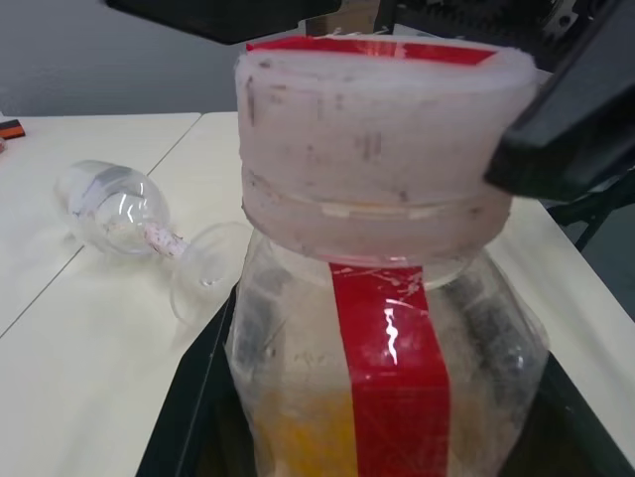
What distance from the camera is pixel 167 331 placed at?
0.241 metres

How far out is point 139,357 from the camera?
22.7 centimetres

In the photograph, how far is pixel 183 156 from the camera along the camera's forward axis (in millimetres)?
443

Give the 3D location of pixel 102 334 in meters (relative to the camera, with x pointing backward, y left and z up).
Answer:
(-0.241, 0.134, -0.058)

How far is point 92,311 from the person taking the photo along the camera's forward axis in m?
0.256

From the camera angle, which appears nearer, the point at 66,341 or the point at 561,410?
the point at 561,410

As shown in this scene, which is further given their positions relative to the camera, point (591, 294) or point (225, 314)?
point (591, 294)

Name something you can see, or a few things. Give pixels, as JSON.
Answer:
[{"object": "wine glass", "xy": [114, 204]}]

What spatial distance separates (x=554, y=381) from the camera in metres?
0.065

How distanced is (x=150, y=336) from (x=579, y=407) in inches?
9.10

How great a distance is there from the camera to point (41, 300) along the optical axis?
0.876 feet

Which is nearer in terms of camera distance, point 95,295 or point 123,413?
point 123,413

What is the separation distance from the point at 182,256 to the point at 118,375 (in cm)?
7.6

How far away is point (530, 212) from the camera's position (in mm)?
323

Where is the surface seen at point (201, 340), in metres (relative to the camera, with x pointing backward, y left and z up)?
(-0.071, 0.021, -0.018)

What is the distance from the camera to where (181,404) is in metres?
0.059

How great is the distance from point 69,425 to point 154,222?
0.419 ft

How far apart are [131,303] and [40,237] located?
13.3cm
